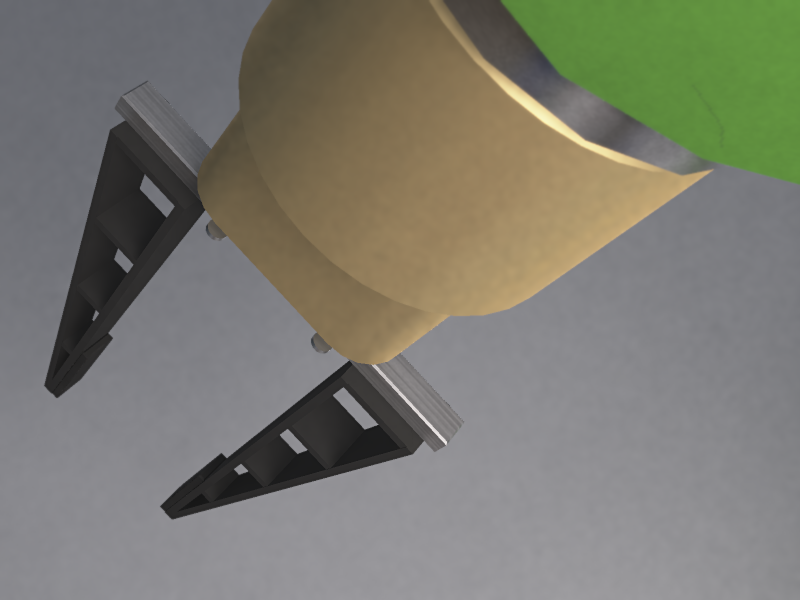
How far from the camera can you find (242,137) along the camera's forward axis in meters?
0.212

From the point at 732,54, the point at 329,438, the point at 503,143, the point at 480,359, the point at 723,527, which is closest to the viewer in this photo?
the point at 732,54

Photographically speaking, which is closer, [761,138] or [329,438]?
[761,138]

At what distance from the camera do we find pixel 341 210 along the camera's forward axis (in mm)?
171

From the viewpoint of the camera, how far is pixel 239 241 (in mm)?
228

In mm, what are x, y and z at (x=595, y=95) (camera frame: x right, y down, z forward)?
(25, -26, 135)

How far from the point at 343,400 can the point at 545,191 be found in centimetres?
33.5

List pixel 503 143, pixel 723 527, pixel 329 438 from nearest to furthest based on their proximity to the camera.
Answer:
1. pixel 503 143
2. pixel 329 438
3. pixel 723 527

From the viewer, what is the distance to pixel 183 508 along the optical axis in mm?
331

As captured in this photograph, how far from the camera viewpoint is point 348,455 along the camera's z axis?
0.267m

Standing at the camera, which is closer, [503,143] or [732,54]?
[732,54]

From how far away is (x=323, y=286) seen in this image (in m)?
0.221

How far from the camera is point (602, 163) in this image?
0.148 meters

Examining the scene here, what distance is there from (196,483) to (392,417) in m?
0.096

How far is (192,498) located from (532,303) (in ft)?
0.735

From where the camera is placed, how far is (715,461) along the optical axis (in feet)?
1.539

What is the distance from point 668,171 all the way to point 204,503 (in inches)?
8.20

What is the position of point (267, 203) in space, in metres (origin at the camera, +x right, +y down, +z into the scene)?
(-0.027, -0.020, 0.216)

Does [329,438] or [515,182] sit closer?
[515,182]

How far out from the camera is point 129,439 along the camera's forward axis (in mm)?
473

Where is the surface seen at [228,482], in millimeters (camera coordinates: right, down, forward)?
(-51, 55, 319)

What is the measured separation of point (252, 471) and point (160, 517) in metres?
0.187

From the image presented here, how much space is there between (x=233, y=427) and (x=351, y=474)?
57mm
